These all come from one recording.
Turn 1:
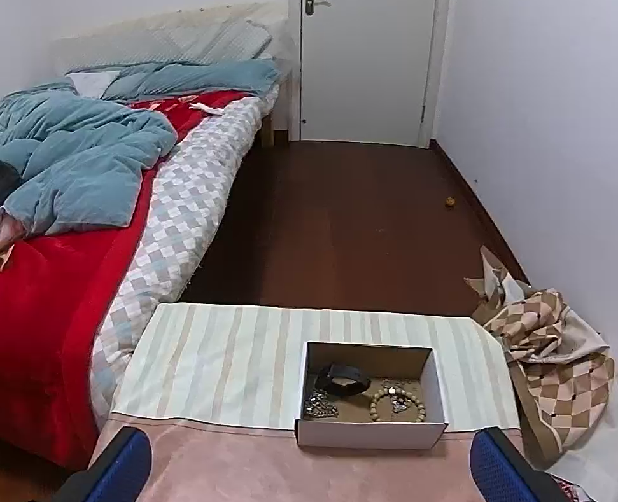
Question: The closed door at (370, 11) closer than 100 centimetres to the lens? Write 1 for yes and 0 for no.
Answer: 0

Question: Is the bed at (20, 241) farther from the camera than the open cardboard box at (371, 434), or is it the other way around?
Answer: The bed.

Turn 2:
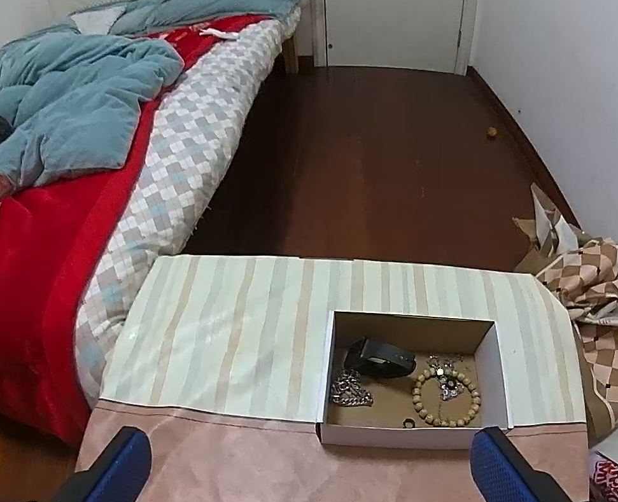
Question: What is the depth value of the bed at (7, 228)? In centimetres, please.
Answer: 54.5 centimetres.

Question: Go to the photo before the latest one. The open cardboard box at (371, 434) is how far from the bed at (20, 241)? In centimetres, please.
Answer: 83.1 centimetres.

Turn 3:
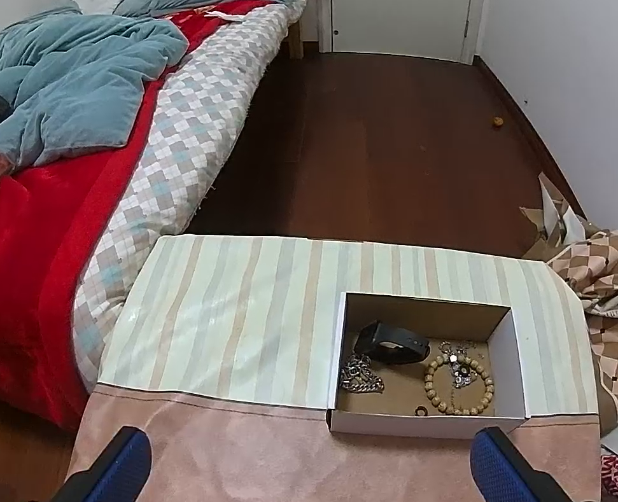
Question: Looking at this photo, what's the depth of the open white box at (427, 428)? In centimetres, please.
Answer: 30.5 centimetres.

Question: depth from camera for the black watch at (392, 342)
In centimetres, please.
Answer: 34.6 centimetres.

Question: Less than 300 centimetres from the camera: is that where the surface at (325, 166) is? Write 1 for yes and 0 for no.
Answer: 1

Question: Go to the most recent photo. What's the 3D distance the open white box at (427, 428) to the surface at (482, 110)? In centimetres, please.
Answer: 177.0 centimetres.

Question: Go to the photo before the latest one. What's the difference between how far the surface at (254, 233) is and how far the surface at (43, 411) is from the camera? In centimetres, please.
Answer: 71.2 centimetres.

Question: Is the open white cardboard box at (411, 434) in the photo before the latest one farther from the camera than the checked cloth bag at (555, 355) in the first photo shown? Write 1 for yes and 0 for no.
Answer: 0

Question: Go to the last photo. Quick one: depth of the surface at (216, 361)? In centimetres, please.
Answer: 39.3 centimetres.

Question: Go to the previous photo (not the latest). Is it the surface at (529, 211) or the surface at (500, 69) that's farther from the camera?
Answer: The surface at (500, 69).

